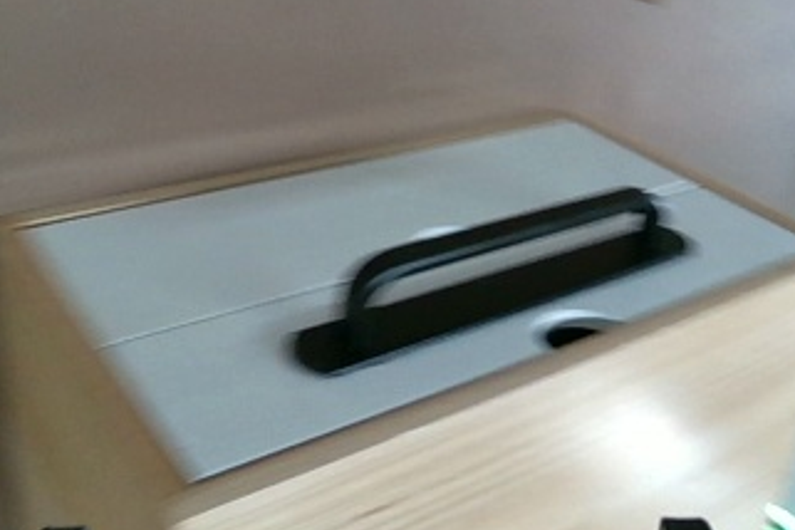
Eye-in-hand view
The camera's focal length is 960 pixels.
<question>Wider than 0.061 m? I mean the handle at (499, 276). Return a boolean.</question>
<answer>false</answer>
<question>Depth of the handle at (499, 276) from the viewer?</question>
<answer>~39.6 cm</answer>
